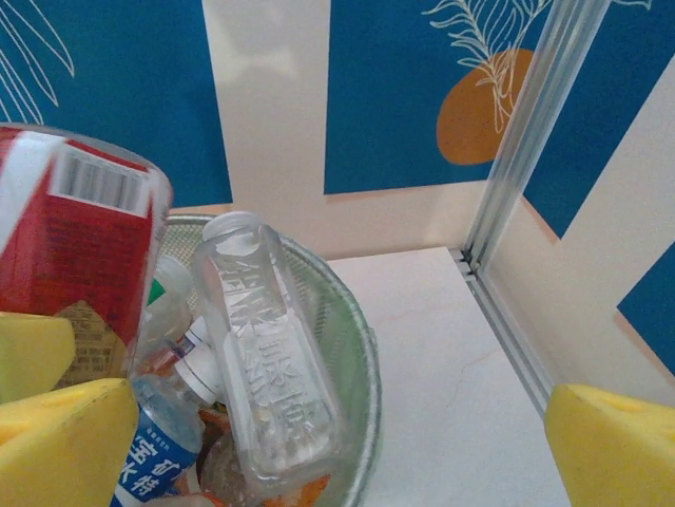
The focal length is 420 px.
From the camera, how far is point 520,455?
0.47 meters

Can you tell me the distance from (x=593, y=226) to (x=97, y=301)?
513mm

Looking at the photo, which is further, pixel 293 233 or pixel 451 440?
pixel 293 233

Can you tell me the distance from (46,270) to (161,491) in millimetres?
130

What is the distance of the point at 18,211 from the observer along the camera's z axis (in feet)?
0.47

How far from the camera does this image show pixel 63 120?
1.431 ft

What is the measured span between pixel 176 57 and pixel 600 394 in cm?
45.6

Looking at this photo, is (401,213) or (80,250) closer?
(80,250)

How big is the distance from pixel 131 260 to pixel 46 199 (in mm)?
36

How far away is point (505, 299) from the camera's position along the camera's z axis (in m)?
0.66

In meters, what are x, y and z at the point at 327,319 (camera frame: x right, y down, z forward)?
(-0.005, 0.044, 0.274)

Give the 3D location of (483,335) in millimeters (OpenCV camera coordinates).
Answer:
(207, 115, 579)

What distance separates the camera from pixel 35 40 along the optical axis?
38.1 centimetres

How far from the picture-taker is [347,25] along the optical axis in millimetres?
428

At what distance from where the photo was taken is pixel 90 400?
7.9 centimetres

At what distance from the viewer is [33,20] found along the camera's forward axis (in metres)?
0.37

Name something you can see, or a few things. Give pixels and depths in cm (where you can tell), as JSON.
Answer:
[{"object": "blue-labelled bottle", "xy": [158, 459], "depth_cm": 20.3}, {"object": "metal rail", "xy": [512, 333], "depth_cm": 60.2}, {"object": "clear bottle", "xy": [264, 349]}]

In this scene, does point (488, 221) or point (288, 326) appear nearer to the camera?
point (288, 326)
